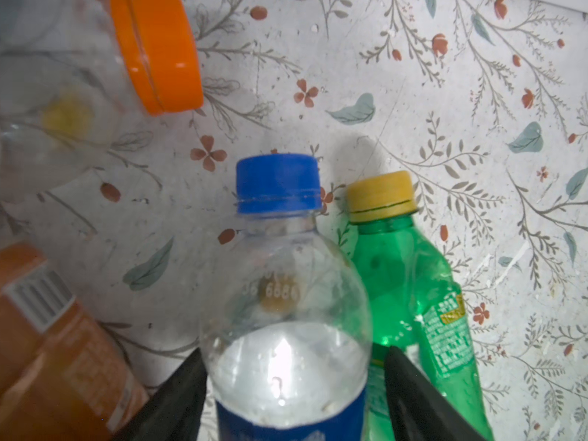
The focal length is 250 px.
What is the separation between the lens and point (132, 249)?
106 mm

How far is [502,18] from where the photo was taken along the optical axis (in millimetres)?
153

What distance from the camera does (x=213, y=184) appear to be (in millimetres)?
114

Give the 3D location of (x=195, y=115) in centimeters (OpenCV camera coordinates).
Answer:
(-4.3, -4.3, 11.0)

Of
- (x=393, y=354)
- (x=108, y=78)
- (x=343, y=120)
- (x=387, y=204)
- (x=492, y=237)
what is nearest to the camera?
(x=108, y=78)

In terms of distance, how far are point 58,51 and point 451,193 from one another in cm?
18.0

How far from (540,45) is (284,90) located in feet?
0.596

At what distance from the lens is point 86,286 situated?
103 mm

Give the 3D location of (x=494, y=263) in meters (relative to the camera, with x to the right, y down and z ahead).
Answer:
(0.134, 0.027, 0.165)

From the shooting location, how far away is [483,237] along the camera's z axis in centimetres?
16.2

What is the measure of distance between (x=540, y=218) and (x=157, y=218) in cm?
24.4

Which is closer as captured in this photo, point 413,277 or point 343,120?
point 413,277

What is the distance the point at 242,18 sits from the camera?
0.368ft

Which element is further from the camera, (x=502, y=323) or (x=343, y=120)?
(x=502, y=323)

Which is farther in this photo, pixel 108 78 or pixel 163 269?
pixel 163 269

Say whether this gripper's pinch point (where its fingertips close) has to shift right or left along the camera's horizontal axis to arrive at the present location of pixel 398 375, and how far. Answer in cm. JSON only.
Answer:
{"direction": "right", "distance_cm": 3.4}

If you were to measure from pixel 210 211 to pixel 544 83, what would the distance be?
231mm

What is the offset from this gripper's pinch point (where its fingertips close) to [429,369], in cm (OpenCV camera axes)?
(5.4, 0.4, 0.4)

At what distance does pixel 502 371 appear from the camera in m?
0.175

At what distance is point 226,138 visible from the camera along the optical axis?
114mm

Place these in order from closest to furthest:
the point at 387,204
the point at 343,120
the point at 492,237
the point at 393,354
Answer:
the point at 393,354, the point at 387,204, the point at 343,120, the point at 492,237

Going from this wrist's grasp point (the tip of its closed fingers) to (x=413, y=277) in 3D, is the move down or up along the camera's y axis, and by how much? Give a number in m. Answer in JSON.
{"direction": "up", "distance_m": 0.029}

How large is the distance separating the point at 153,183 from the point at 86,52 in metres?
0.051

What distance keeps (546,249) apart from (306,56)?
20.9cm

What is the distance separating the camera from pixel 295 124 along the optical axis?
12.2cm

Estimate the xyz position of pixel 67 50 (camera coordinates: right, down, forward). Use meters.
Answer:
(-0.056, -0.040, 0.062)

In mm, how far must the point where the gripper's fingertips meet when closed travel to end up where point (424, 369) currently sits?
52
